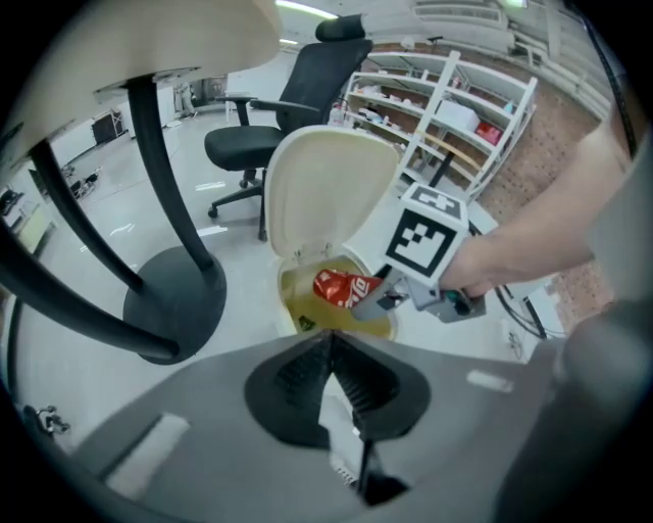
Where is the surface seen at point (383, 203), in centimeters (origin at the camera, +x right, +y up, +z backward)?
(49.7, 46.8, -129.0)

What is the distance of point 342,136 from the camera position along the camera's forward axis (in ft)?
0.49

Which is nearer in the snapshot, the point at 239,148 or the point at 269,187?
the point at 269,187

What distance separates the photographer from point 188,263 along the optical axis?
20.92 inches

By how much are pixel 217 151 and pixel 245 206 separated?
459 millimetres

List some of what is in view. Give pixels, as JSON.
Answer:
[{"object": "office chair", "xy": [274, 142]}]

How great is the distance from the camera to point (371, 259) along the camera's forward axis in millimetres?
841

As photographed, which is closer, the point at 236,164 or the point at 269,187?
the point at 269,187

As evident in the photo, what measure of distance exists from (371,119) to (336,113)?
0.62 metres

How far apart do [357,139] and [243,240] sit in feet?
2.38

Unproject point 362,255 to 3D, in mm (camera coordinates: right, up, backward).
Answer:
(196, 1, -842)

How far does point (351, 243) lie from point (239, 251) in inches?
23.66

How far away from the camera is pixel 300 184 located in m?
0.19

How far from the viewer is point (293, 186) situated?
0.613 feet

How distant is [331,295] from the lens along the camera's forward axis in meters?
0.27

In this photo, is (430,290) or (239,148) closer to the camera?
(430,290)

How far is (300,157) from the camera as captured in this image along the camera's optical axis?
15.6cm

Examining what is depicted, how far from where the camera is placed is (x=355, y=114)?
2216 millimetres
